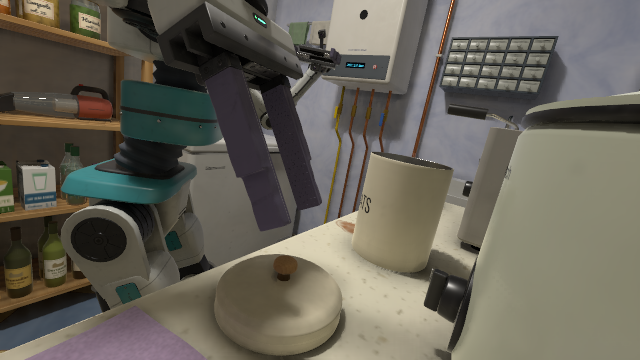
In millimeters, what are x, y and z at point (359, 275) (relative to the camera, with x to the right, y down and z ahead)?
(46, 111, 312)

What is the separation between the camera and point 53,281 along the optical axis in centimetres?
119.5

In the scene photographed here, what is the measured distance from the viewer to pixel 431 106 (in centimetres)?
157.7

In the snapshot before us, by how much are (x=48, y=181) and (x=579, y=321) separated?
1.562 meters

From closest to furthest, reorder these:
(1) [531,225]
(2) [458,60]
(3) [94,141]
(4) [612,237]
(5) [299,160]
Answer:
(4) [612,237] → (1) [531,225] → (5) [299,160] → (2) [458,60] → (3) [94,141]

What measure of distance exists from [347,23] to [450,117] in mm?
779

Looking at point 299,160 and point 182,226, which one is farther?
point 182,226

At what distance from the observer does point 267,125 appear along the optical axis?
108.1 cm

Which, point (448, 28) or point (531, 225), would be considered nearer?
point (531, 225)

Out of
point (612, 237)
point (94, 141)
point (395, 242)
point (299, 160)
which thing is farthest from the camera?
point (94, 141)

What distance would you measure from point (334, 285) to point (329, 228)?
0.609 feet

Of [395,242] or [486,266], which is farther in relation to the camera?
[395,242]

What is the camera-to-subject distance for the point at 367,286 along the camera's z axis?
294mm

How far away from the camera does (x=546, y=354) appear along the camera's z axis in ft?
0.356

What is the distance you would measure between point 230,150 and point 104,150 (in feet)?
5.641

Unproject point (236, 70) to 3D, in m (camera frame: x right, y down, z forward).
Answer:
(-0.059, -0.078, 0.192)

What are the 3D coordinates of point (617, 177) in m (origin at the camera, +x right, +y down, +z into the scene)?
(0.104, -0.001, 0.094)

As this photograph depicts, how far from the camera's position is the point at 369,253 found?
344mm

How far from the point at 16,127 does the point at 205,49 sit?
163.8 cm

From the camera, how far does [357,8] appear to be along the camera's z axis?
56.94 inches

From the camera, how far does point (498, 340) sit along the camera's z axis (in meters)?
0.132

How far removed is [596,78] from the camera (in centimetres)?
118.7

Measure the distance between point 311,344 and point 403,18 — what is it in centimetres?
151.7
